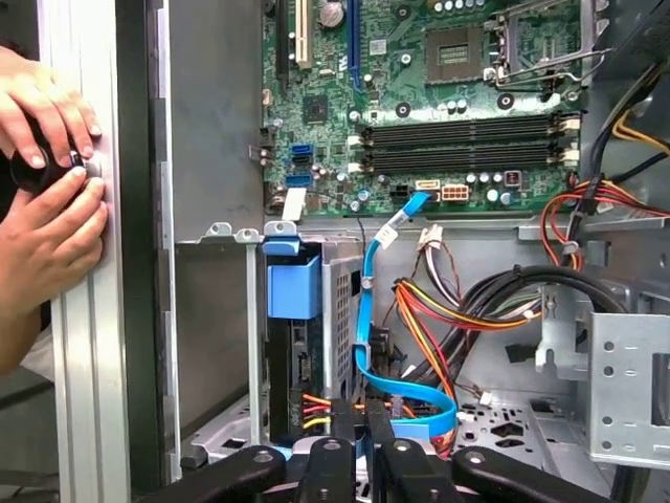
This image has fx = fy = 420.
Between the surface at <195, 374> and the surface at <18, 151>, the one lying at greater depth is the surface at <18, 151>.
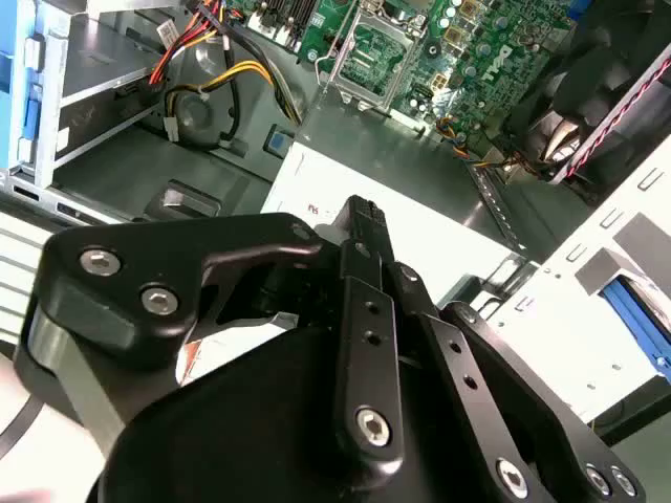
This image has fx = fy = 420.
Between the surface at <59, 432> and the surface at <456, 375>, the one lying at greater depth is the surface at <59, 432>.
